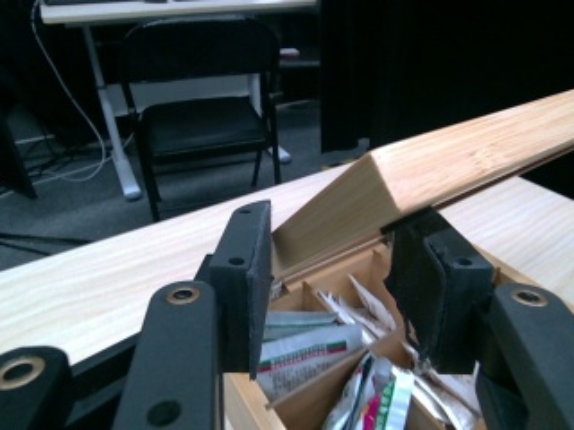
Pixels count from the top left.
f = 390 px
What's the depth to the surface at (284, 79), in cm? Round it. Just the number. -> 259
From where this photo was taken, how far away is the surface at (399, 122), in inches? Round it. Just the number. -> 62
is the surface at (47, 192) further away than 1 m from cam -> yes
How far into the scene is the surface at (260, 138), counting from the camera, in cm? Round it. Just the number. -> 125
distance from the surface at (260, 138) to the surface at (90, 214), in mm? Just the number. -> 828
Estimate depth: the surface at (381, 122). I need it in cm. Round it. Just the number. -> 159
